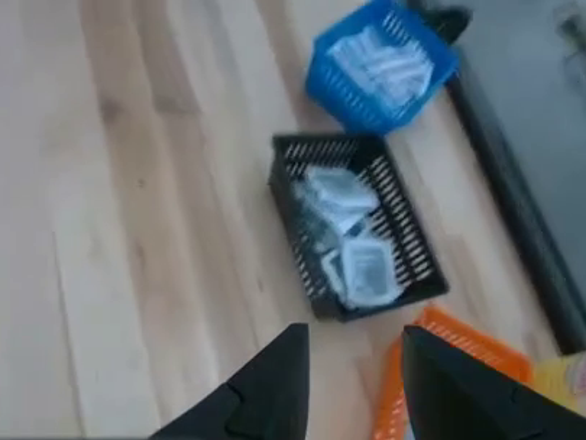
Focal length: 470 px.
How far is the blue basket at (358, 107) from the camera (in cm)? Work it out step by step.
True size ≈ 11.2 cm
Opposite edges: (335, 26), (419, 110)
Apparent size = sqrt((419 - 335)^2 + (110 - 26)^2) = 119 px
Depth = focal length * true size / apparent size = 470 * 11.2 / 119 = 44.2 cm
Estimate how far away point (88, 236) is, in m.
0.321
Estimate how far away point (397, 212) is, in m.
0.405
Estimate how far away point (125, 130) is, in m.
0.365
